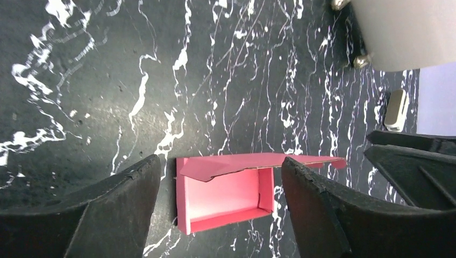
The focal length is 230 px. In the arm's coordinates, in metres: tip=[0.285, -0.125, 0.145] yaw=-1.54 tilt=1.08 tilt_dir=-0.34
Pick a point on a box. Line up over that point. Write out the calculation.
Box: at (223, 196)
Going straight down, the gripper lands at: (156, 155)
Gap right in the picture ~ 0.085 m
Gap up in the picture ~ -0.053 m
Picture right, in the arm's axes = (cos(yaw), sin(yaw)) = (cos(-1.54), sin(-1.54)) = (0.031, -1.000)
Picture up, in the arm's axes = (-sin(yaw), cos(yaw)) = (1.000, 0.031)
Move = gap right * picture right + gap up * picture up = 0.085 * (0.031, -1.000) + (-0.053) * (1.000, 0.031) = (-0.050, -0.087) m
Goal = tip + move = (0.285, -0.125) + (-0.050, -0.087) = (0.235, -0.212) m
Length of the move = sqrt((-0.050)**2 + (-0.087)**2) = 0.100 m
Lined up before moving (within 0.02 m)? 0.100 >= 0.02, so no
